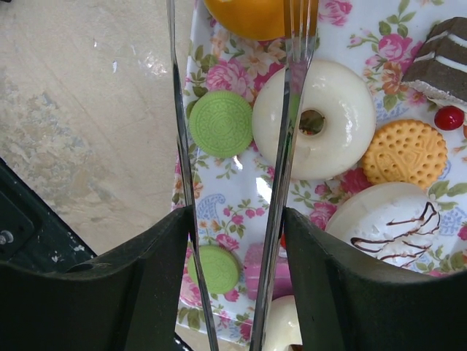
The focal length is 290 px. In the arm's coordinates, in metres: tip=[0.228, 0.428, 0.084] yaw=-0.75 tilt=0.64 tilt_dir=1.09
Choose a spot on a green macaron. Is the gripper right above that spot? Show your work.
Green macaron: pixel (220, 124)
Where the gripper would land: (254, 181)
Error right in the image ≈ -0.021 m
Error up in the image ≈ 0.042 m
Image right, in the arm's axes = (cos(yaw), sin(yaw)) = (cos(-0.75), sin(-0.75)) = (0.732, -0.682)
Image up, in the arm's axes = (-sin(yaw), cos(yaw)) = (0.682, 0.732)
Move = error right × image right + error up × image up = -0.021 × (0.732, -0.682) + 0.042 × (0.682, 0.732) = (0.013, 0.045) m
Goal = tip + move = (0.228, 0.428) + (0.013, 0.045) = (0.241, 0.473) m
Distance to move = √(0.013² + 0.045²) = 0.047 m
Lined up (within 0.02 m)? 0.047 ≥ 0.02, so no
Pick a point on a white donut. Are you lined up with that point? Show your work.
White donut: pixel (336, 93)
Where the gripper would land: (254, 181)
Error right in the image ≈ 0.048 m
Error up in the image ≈ 0.061 m
Image right, in the arm's axes = (cos(yaw), sin(yaw)) = (cos(-0.75), sin(-0.75)) = (0.732, -0.682)
Image up, in the arm's axes = (-sin(yaw), cos(yaw)) = (0.682, 0.732)
Move = error right × image right + error up × image up = 0.048 × (0.732, -0.682) + 0.061 × (0.682, 0.732) = (0.077, 0.012) m
Goal = tip + move = (0.228, 0.428) + (0.077, 0.012) = (0.305, 0.440) m
Distance to move = √(0.077² + 0.012²) = 0.078 m
Lined up (within 0.02 m)? 0.078 ≥ 0.02, so no
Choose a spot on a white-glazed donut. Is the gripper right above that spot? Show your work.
White-glazed donut: pixel (282, 327)
Where the gripper would land: (254, 181)
Error right in the image ≈ 0.027 m
Error up in the image ≈ -0.079 m
Image right, in the arm's axes = (cos(yaw), sin(yaw)) = (cos(-0.75), sin(-0.75)) = (0.732, -0.682)
Image up, in the arm's axes = (-sin(yaw), cos(yaw)) = (0.682, 0.732)
Move = error right × image right + error up × image up = 0.027 × (0.732, -0.682) + (-0.079) × (0.682, 0.732) = (-0.034, -0.076) m
Goal = tip + move = (0.228, 0.428) + (-0.034, -0.076) = (0.194, 0.352) m
Distance to move = √((-0.034)² + (-0.076)²) = 0.083 m
Lined up (within 0.02 m)? 0.083 ≥ 0.02, so no
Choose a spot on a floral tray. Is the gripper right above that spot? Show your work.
Floral tray: pixel (378, 44)
Where the gripper would land: (254, 181)
Error right in the image ≈ 0.073 m
Error up in the image ≈ 0.090 m
Image right, in the arm's axes = (cos(yaw), sin(yaw)) = (cos(-0.75), sin(-0.75)) = (0.732, -0.682)
Image up, in the arm's axes = (-sin(yaw), cos(yaw)) = (0.682, 0.732)
Move = error right × image right + error up × image up = 0.073 × (0.732, -0.682) + 0.090 × (0.682, 0.732) = (0.115, 0.016) m
Goal = tip + move = (0.228, 0.428) + (0.115, 0.016) = (0.343, 0.444) m
Distance to move = √(0.115² + 0.016²) = 0.116 m
Lined up (within 0.02 m)? 0.116 ≥ 0.02, so no
